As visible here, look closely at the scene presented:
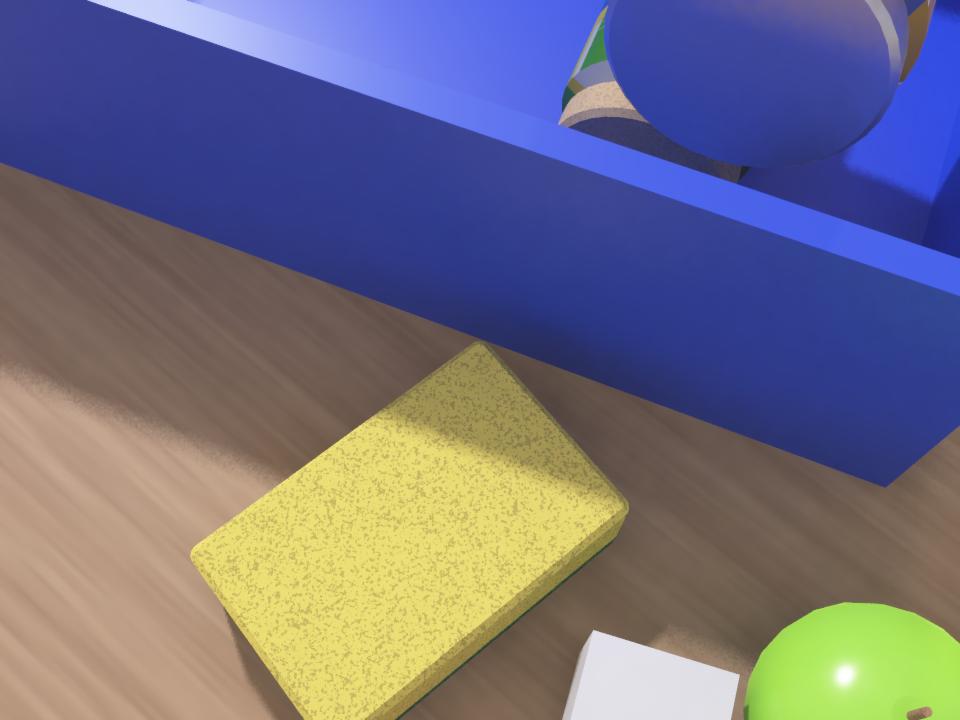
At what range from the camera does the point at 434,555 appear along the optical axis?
313mm

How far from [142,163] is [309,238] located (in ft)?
0.198

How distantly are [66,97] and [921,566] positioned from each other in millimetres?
308

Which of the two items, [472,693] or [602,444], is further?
[602,444]

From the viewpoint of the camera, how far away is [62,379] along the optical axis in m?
0.372

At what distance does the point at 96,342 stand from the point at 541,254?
0.545 feet

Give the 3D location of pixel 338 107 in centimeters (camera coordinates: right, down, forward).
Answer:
(-3.7, -6.6, 28.5)

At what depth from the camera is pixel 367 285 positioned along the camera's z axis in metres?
0.377

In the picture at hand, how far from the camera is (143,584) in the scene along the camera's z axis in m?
0.344

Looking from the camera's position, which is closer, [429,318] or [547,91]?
[429,318]

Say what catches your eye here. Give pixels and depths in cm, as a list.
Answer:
- sponge (411, 542): 31.4 cm

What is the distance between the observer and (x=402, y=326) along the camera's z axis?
0.382 m

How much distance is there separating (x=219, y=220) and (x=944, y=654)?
26.2 centimetres

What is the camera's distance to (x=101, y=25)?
0.965 ft

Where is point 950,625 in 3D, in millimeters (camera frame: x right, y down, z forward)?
(148, 83, 342)

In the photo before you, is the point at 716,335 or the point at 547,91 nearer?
the point at 716,335

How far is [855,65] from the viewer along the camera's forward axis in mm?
265

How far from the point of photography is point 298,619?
1.000 ft
